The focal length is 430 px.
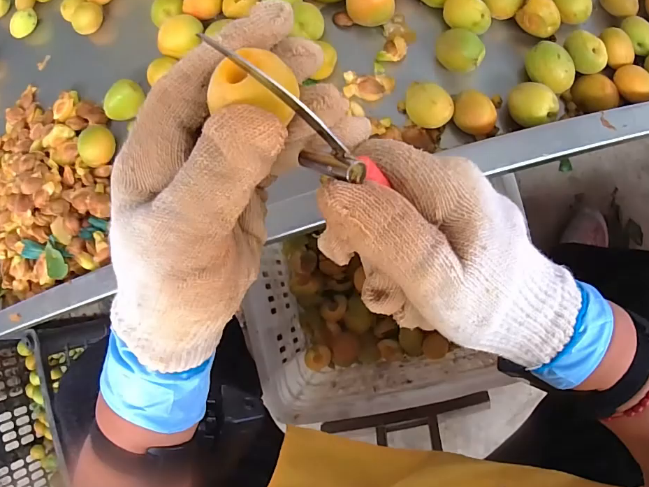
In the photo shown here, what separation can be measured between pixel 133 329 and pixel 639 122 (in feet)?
1.30

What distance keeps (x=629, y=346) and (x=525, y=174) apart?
2.047ft

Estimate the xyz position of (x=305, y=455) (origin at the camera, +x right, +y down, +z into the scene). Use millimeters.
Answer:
(-16, 192, 358)

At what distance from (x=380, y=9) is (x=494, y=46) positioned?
0.13 meters

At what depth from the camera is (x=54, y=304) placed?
14.91 inches

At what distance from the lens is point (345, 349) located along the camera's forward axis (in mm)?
696

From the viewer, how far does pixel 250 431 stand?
263 mm

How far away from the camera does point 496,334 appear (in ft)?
0.60

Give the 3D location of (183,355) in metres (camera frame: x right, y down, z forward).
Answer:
(-0.068, 0.054, 0.195)

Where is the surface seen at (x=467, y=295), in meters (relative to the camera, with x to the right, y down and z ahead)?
(0.059, 0.021, 0.170)

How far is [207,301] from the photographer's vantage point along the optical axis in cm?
17.7

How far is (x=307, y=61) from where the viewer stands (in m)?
0.18

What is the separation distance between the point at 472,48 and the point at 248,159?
0.28 m

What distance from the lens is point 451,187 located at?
0.17 m

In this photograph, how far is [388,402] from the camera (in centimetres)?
48.3

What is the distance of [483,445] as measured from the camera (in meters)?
0.74

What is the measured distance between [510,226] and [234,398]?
0.644 feet
